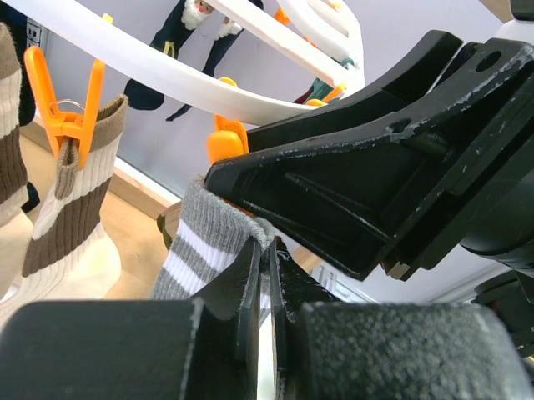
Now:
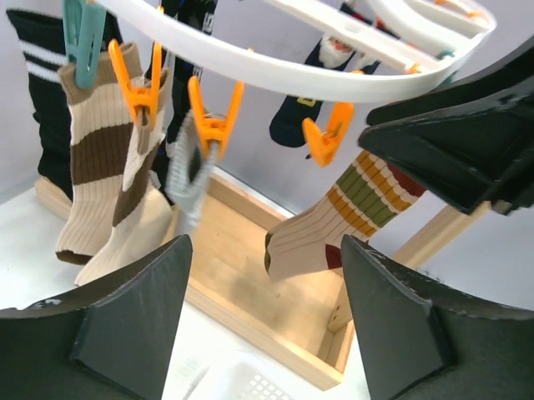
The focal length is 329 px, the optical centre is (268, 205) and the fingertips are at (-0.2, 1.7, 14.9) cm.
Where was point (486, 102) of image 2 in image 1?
[374, 130]
